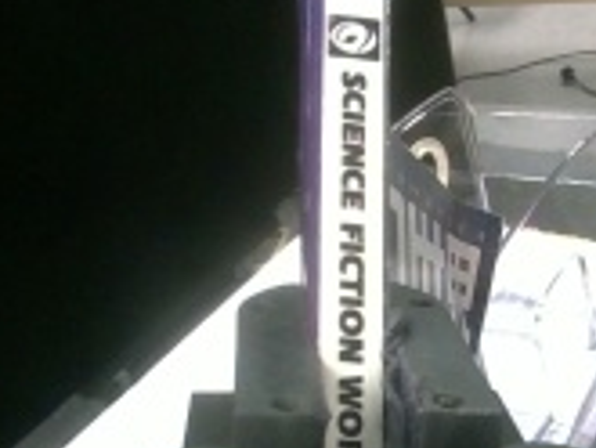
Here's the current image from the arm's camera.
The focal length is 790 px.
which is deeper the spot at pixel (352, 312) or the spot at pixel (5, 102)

spot at pixel (5, 102)

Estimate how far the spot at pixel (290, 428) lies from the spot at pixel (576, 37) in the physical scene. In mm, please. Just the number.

2464

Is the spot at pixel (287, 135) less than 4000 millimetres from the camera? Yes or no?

yes

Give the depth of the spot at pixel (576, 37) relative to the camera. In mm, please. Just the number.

2341

